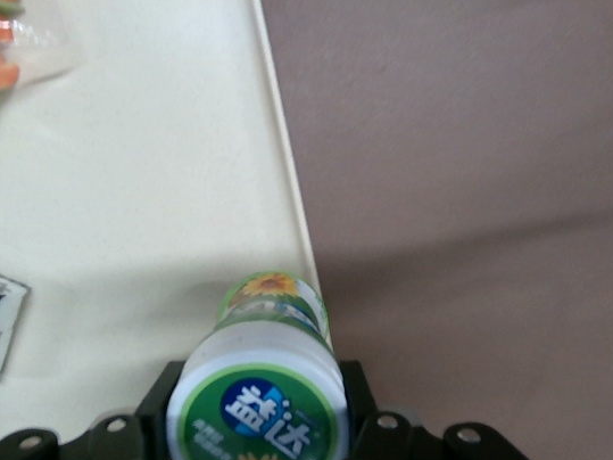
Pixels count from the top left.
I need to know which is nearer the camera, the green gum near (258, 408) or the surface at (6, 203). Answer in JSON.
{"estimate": "green gum near (258, 408)"}
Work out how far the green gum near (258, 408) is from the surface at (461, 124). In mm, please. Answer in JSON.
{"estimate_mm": 169}
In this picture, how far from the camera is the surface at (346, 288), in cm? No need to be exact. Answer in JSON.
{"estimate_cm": 23}
